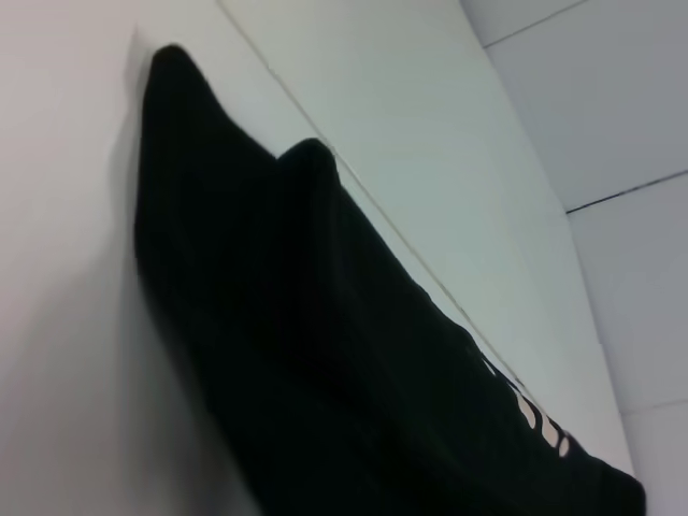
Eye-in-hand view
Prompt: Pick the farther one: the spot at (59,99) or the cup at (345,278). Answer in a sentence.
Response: I can't tell, because I don't see any cup.

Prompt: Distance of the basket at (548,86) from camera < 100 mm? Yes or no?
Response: No basket in view, so I can't say.

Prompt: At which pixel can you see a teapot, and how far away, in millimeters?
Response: I can't tell, because I don't see any teapot.

Prompt: Estimate how far from the lens the spot at (516,270) is. Answer in a sentence.
Response: The spot at (516,270) sits 662 mm from the camera.

Prompt: Depth-wise, which is further back, the spot at (603,411) or the spot at (217,53)? Answer in a sentence.
Response: Between the spot at (603,411) and the spot at (217,53), the more distant from the lens is the spot at (603,411).

Prompt: Of the two, the spot at (627,434) and the black shirt at (324,367), which is closest to the camera? Answer in a sentence.
Response: Between the spot at (627,434) and the black shirt at (324,367), the one that comes first in depth is the black shirt at (324,367).

